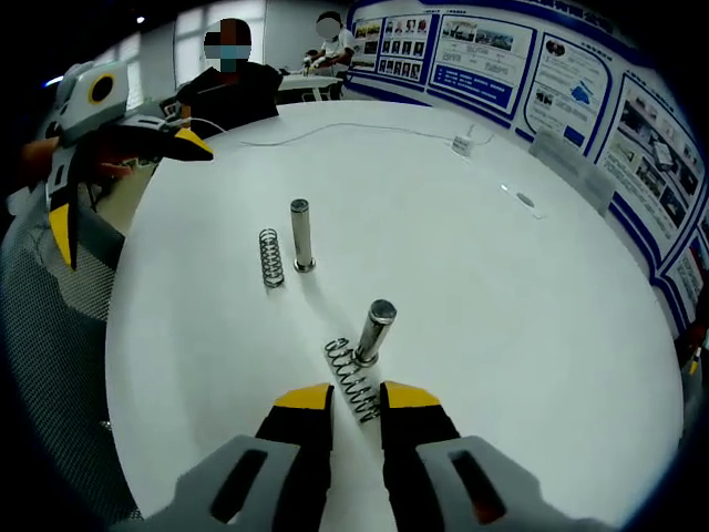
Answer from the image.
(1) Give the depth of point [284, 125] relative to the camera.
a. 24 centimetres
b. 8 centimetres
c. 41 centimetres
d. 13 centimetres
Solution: c.
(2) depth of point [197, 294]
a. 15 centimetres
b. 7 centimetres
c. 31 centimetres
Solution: a.
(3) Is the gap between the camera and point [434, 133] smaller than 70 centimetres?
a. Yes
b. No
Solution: a.
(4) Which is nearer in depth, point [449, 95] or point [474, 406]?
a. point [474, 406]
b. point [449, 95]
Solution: a.
